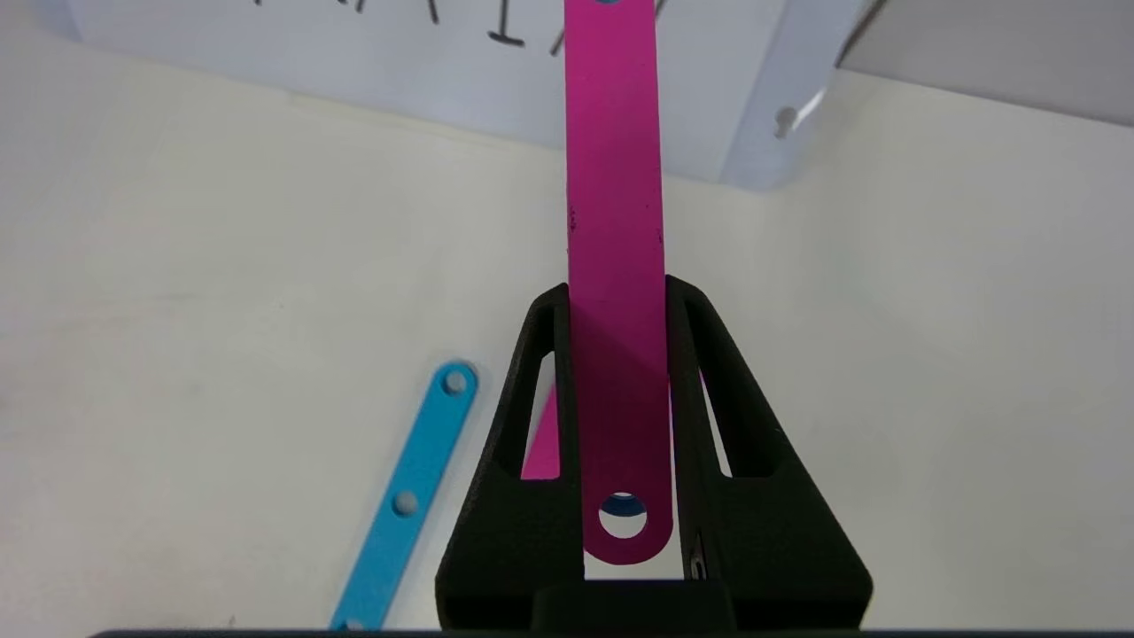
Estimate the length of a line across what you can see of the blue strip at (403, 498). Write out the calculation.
Actual size ~ 1.8 cm
Edge pixels: (386, 491), (428, 508)
Size in pixels = sqrt((428 - 386)**2 + (508 - 491)**2) = 45 px
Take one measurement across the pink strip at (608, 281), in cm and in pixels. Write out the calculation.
Actual size ~ 1.9 cm
Edge pixels: (568, 283), (663, 280)
Size in pixels = sqrt((663 - 568)**2 + (283 - 280)**2) = 95 px
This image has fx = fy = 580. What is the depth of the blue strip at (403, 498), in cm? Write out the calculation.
Distance = focal length * actual size / size in pixels = 580 * 1.8 / 45 = 23.2 cm
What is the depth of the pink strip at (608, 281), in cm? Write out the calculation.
Distance = focal length * actual size / size in pixels = 580 * 1.9 / 95 = 11.6 cm
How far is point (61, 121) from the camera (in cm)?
26.7
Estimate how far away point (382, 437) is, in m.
0.241
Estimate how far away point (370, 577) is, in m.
0.223
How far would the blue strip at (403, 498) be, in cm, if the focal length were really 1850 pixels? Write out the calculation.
Distance = focal length * actual size / size in pixels = 1850 * 1.8 / 45 = 74.0 cm
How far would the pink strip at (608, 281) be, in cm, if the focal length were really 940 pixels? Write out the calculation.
Distance = focal length * actual size / size in pixels = 940 * 1.9 / 95 = 18.8 cm
